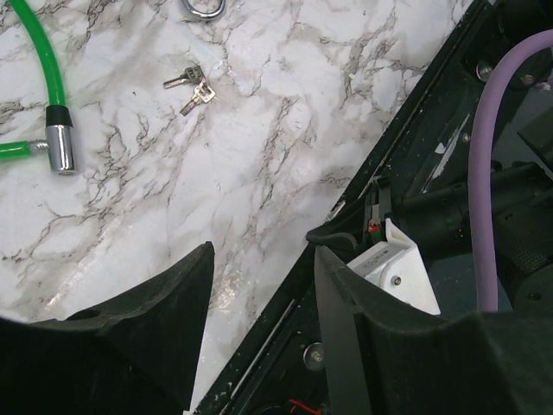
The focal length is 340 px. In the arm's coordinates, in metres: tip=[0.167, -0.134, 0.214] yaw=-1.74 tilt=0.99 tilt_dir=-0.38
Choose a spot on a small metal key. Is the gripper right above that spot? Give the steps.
Small metal key: pixel (204, 94)
Where the gripper would land: (211, 247)
Gap right in the image ≈ -0.010 m
Gap up in the image ≈ 0.154 m
Image right, in the arm's axes = (cos(yaw), sin(yaw)) = (cos(-1.74), sin(-1.74)) = (-0.168, -0.986)
Image up, in the arm's axes = (-sin(yaw), cos(yaw)) = (0.986, -0.168)
Move = gap right · image right + gap up · image up = -0.010 · (-0.168, -0.986) + 0.154 · (0.986, -0.168) = (0.154, -0.016) m
Goal = tip + move = (0.167, -0.134) + (0.154, -0.016) = (0.321, -0.150) m
Distance to move = √(0.154² + (-0.016)²) = 0.155 m
Lined up (within 0.02 m)? 0.155 ≥ 0.02, so no
